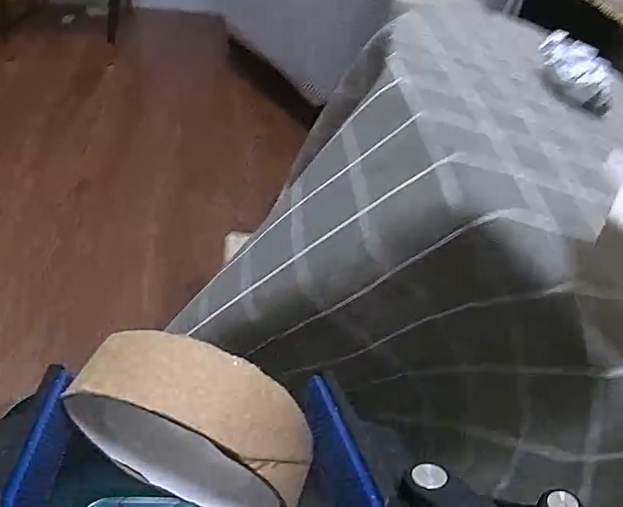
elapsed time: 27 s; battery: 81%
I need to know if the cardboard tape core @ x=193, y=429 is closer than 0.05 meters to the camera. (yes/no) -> no
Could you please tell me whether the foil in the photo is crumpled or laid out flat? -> The foil is crumpled up.
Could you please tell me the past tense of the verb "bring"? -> Brought
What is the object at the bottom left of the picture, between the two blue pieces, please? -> It is a brown ring that looks like a roll of tape or a cardboard tube.
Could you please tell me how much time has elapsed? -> The elapsed time is 27 seconds.
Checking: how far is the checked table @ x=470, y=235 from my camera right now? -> Estimated at 0.182 meters.
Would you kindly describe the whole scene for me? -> A gripper with blue fingers is at the bottom of the view, with a brown cardboard-like ring between them. Beside it is a surface draped in a grey cloth with pale lines, with a shiny silver crumpled item on top. A reddish-brown floor is visible on the left.
